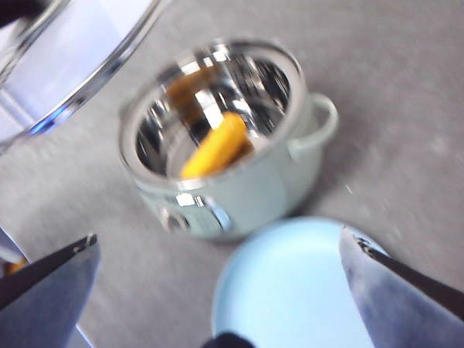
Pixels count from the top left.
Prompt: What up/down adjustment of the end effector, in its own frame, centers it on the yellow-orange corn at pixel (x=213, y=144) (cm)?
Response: The gripper's vertical error to the yellow-orange corn at pixel (x=213, y=144), expressed in its own frame, is 5.0 centimeters down.

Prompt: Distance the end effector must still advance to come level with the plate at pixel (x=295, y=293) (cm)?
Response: 19.1 centimeters.

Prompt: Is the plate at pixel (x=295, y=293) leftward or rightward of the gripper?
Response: I'm going with right.

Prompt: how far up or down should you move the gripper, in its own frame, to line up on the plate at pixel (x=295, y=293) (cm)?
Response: The gripper's vertical error to the plate at pixel (x=295, y=293), expressed in its own frame, is 18.3 centimeters down.

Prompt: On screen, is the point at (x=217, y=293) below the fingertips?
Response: Yes.

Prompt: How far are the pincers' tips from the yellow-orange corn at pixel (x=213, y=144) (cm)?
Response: The fingertips are 31.5 centimeters from the yellow-orange corn at pixel (x=213, y=144).

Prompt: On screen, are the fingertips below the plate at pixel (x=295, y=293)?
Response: No.

